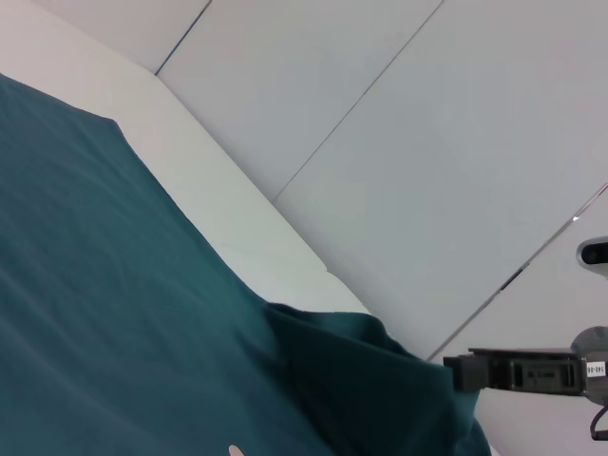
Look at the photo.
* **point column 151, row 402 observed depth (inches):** 13
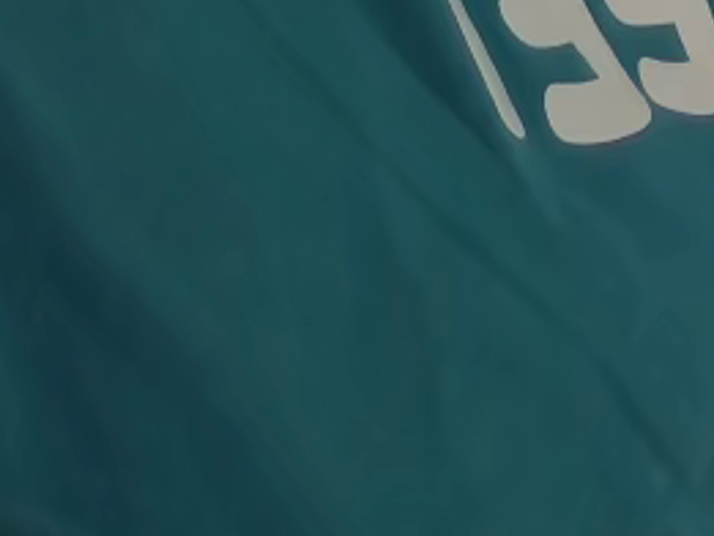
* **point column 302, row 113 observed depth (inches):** 11
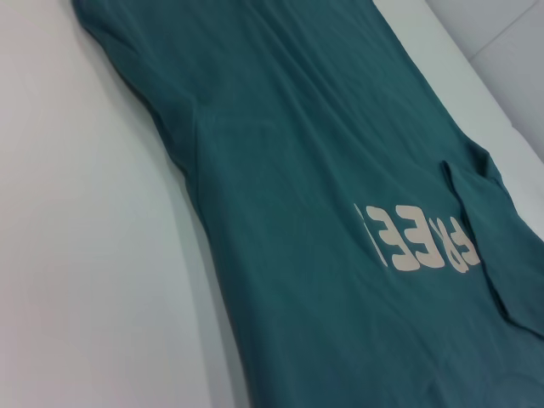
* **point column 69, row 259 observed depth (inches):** 8
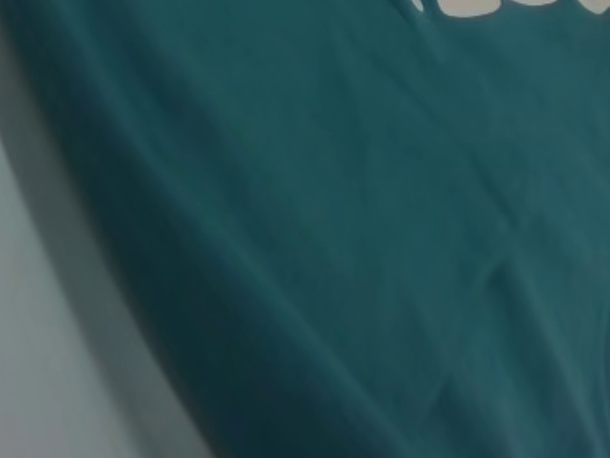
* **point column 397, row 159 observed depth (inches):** 11
